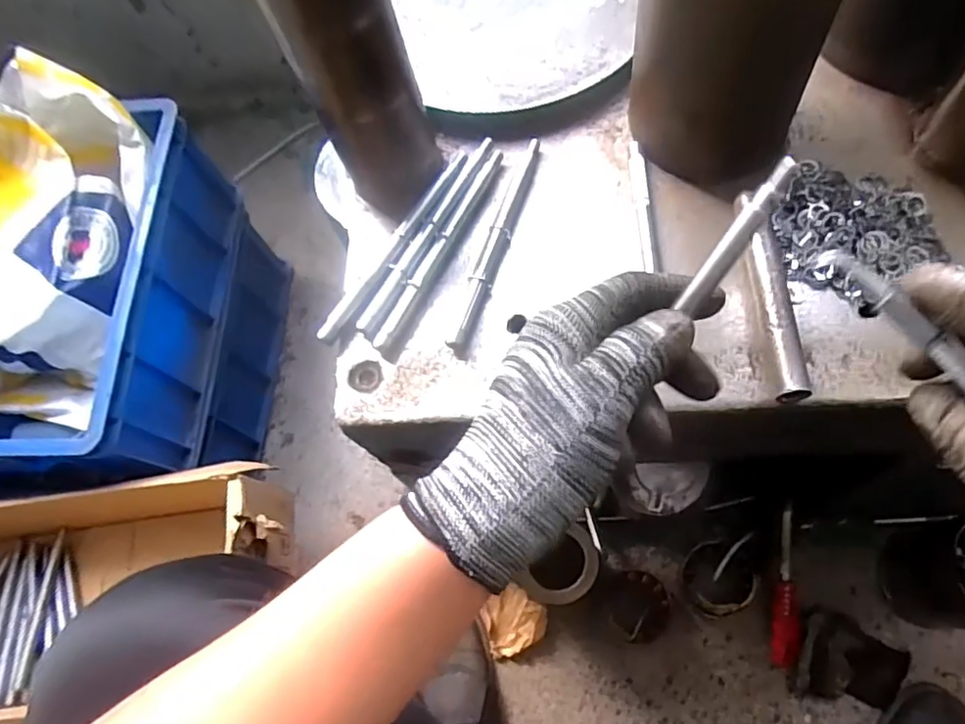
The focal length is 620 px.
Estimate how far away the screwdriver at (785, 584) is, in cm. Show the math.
Edge pixels: (786, 501), (785, 670)
Physical size parallel to the image plane: about 20.0 cm
Apparent size = sqrt((786 - 785)^2 + (670 - 501)^2) = 169 px
Depth = focal length * physical size / apparent size = 620 * 20.0 / 169 = 73.4 cm
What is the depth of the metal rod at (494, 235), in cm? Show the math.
Edge pixels: (538, 142), (452, 350)
Physical size parallel to the image plane: about 15.0 cm
Apparent size = sqrt((538 - 452)^2 + (350 - 142)^2) = 225 px
Depth = focal length * physical size / apparent size = 620 * 15.0 / 225 = 41.3 cm
